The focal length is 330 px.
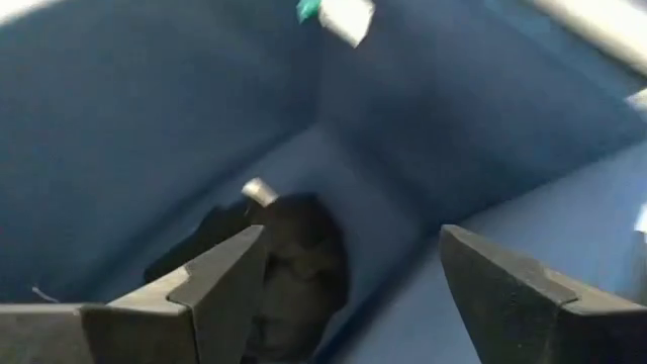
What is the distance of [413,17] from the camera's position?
0.23 meters

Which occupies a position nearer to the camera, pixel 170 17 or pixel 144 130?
pixel 170 17

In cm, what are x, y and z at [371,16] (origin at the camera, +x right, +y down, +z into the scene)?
(3.6, -13.3, 25.7)

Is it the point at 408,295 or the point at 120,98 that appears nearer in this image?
the point at 120,98

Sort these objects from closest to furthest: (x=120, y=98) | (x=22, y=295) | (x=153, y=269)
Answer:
1. (x=120, y=98)
2. (x=22, y=295)
3. (x=153, y=269)

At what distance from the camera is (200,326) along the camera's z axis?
63mm

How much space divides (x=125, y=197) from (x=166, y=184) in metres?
0.04

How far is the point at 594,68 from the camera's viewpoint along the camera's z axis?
0.18 metres

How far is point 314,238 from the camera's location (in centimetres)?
32.0

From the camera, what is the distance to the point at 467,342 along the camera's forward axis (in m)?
0.18

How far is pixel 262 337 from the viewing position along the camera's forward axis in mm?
289

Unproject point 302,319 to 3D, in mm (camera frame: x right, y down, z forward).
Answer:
(-21, 123, 300)

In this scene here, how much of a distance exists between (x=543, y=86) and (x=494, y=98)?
0.03 m

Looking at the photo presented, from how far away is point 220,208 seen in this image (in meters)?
0.37

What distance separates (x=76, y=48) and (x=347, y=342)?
1.072ft

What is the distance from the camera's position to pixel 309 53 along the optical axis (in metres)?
0.32

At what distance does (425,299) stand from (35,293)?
1.087 ft

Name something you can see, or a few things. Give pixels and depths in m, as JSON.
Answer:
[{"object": "black soft garment", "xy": [293, 273], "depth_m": 0.297}]
